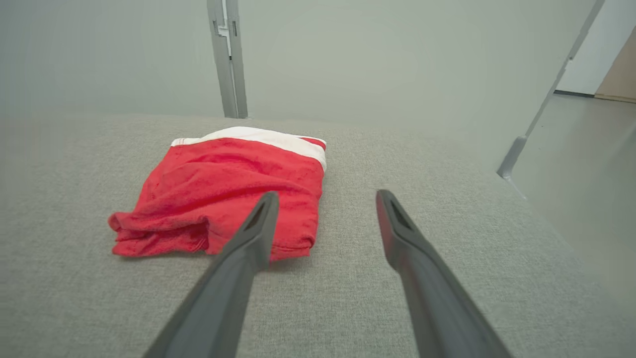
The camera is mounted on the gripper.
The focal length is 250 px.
Query: Report the depth value at the garment at x=218, y=193. (Unit: centimetres)
Result: 20.8 centimeters
Query: How far into the scene is the spot at x=447, y=64, counting from the camera in centimetres?
Result: 71.5 centimeters
Query: From the viewpoint of this shot, is the spot at x=557, y=316 under 30 centimeters away? True or false?
Result: true
Query: What's the distance from my viewpoint to the spot at x=343, y=228 in centimetres?
Result: 24.1 centimeters
Query: Estimate the distance between the camera and the spot at x=137, y=293. (Unit: centimetres)
Result: 17.7 centimeters
Query: Please tell me the depth of the spot at x=439, y=275 as seen from the camera. (Unit: centimetres)
Result: 6.6 centimeters
Query: distance camera the spot at x=117, y=88
(Unit: centimetres)
Result: 71.9 centimeters
